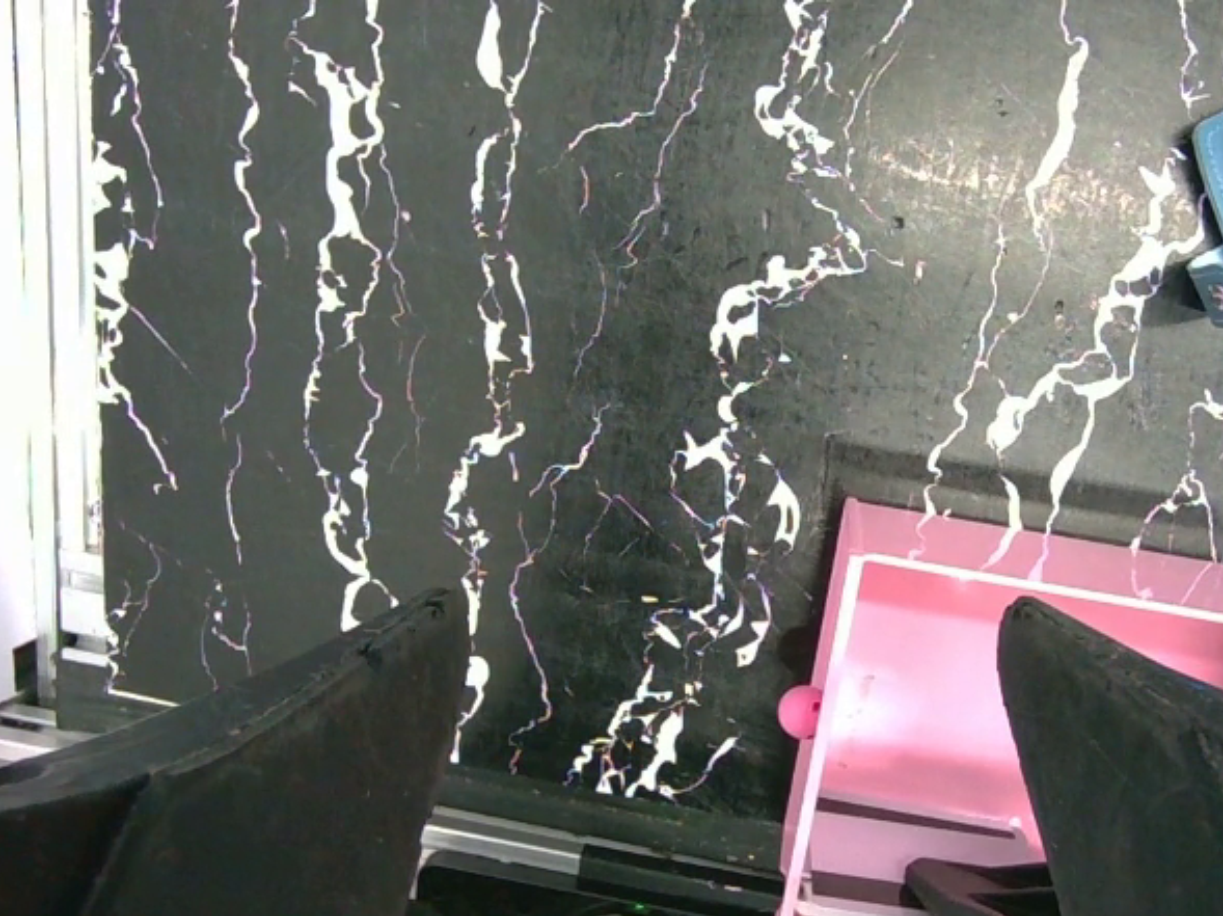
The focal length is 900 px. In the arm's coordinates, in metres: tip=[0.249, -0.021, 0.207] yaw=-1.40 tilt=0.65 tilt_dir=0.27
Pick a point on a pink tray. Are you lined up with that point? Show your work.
Pink tray: pixel (910, 790)
Going straight down, the gripper lands at: (775, 434)
Gap right in the picture ≈ 0.057 m
Gap up in the picture ≈ -0.146 m
Picture right, in the arm's axes = (cos(yaw), sin(yaw)) = (cos(-1.40), sin(-1.40)) = (0.170, -0.985)
Picture up, in the arm's axes = (-sin(yaw), cos(yaw)) = (0.985, 0.170)
Move = gap right × picture right + gap up × picture up = 0.057 × (0.170, -0.985) + (-0.146) × (0.985, 0.170) = (-0.134, -0.081) m
New position = tip + move = (0.249, -0.021) + (-0.134, -0.081) = (0.115, -0.102) m
Distance to move = √((-0.134)² + (-0.081)²) = 0.157 m
Lined up (within 0.02 m)? 0.157 ≥ 0.02, so no
